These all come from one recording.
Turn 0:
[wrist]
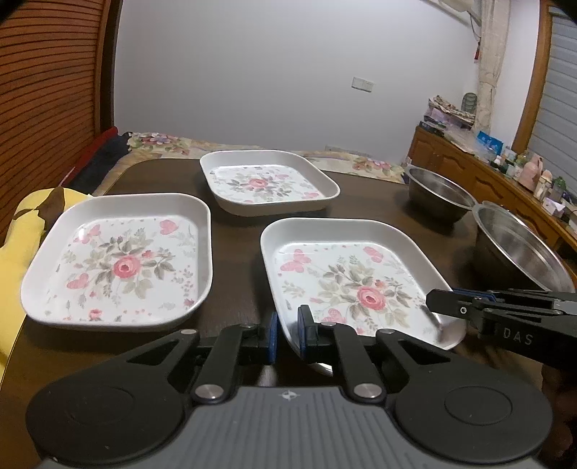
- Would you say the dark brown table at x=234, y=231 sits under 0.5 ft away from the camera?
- nope
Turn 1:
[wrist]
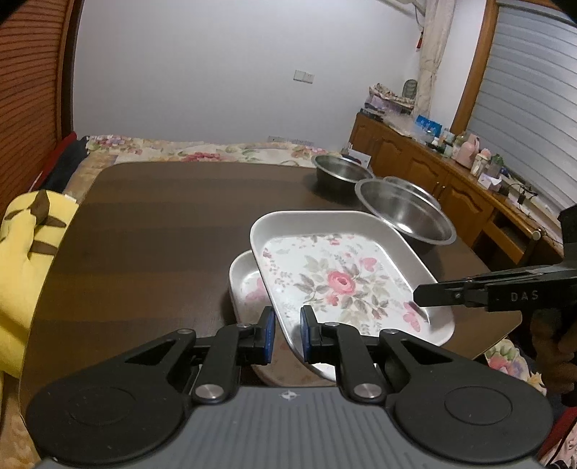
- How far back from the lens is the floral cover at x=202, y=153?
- approx. 3.9 ft
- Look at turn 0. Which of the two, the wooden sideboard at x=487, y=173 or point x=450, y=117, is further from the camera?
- point x=450, y=117
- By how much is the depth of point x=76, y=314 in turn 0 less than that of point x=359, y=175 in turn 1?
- 1.2 ft
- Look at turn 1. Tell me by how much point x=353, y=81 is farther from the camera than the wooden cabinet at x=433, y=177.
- approx. 1.6 ft
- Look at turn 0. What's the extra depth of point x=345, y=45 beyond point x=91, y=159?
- approx. 2.6 ft
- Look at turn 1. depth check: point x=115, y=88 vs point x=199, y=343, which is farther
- point x=115, y=88
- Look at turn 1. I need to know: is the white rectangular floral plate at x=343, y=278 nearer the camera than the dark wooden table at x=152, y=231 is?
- yep
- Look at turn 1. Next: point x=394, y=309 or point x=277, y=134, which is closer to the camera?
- point x=394, y=309
